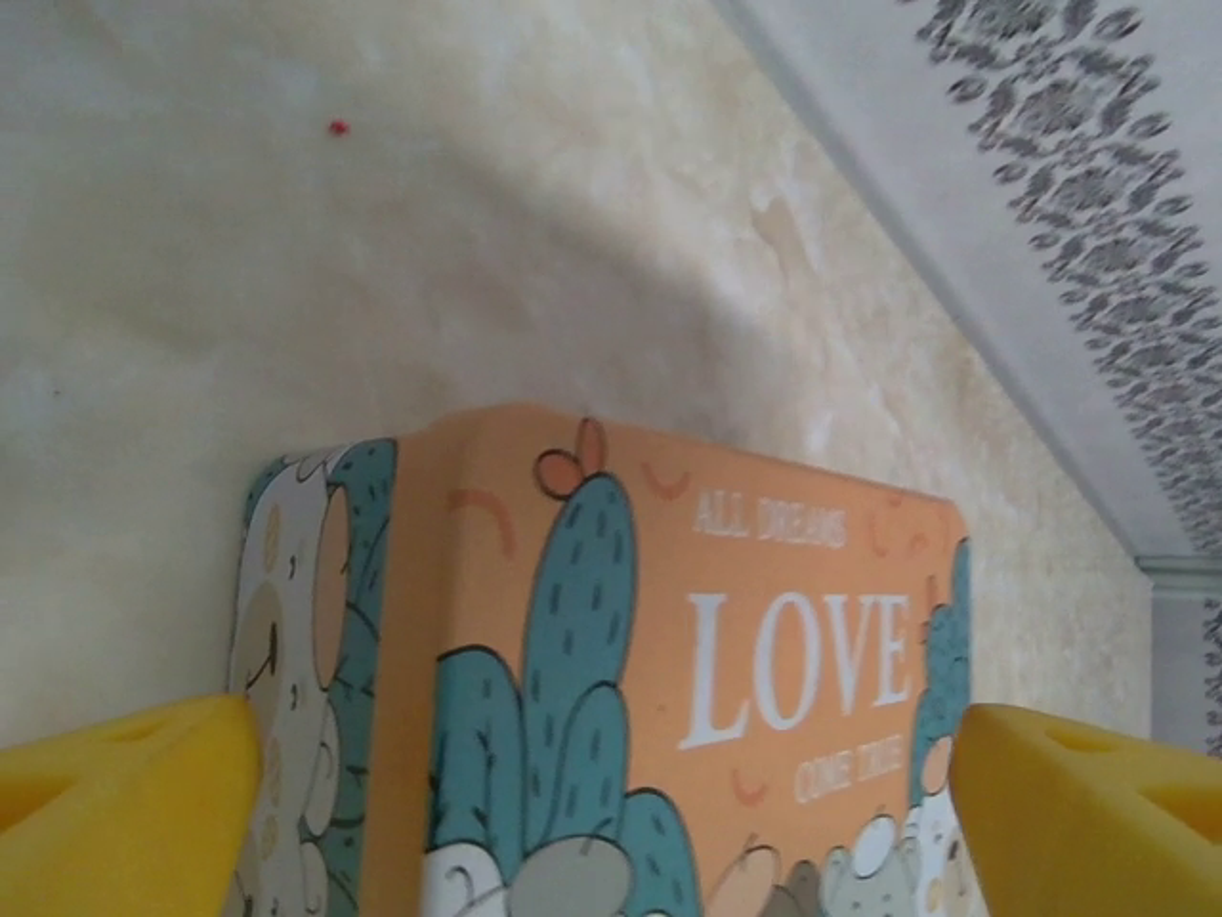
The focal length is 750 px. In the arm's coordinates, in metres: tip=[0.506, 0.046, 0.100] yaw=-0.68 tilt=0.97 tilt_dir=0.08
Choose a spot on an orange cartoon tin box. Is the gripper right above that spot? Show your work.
Orange cartoon tin box: at (569, 667)
Spot straight below the gripper: (557, 729)
Gap right in the picture ≈ 0.002 m
Gap up in the picture ≈ 0.008 m
Picture right, in the arm's axes = (cos(yaw), sin(yaw)) = (cos(-0.68), sin(-0.68)) = (0.778, -0.629)
Picture up, in the arm's axes = (-sin(yaw), cos(yaw)) = (0.629, 0.778)
Move = gap right · picture right + gap up · picture up = 0.002 · (0.778, -0.629) + 0.008 · (0.629, 0.778) = (0.007, 0.005) m
New position = tip + move = (0.506, 0.046) + (0.007, 0.005) = (0.513, 0.051) m
Length of the move = √(0.007² + 0.005²) = 0.009 m
Lined up (within 0.02 m)? 0.009 < 0.02, so yes
